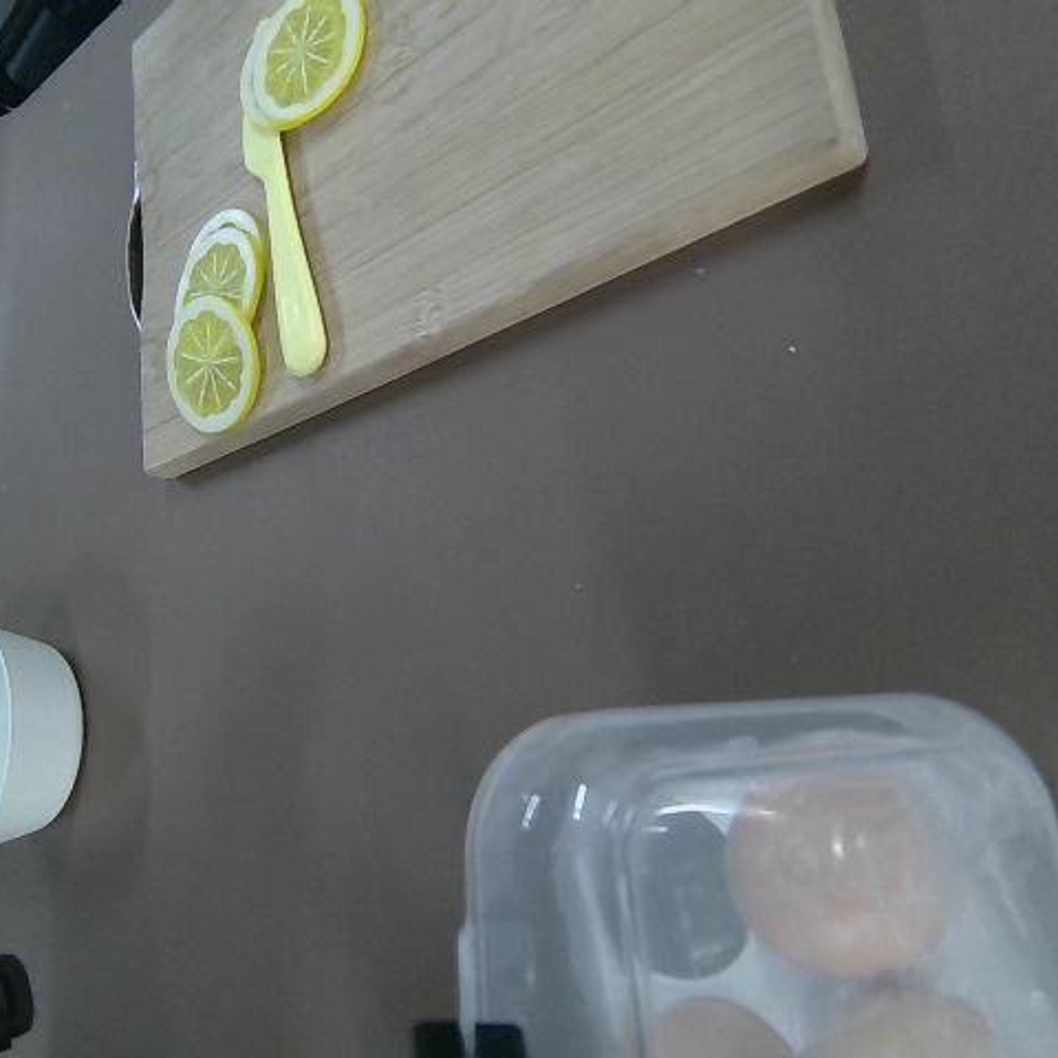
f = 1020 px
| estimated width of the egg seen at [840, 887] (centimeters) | 4.2 |
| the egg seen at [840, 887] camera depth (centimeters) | 21.1 |
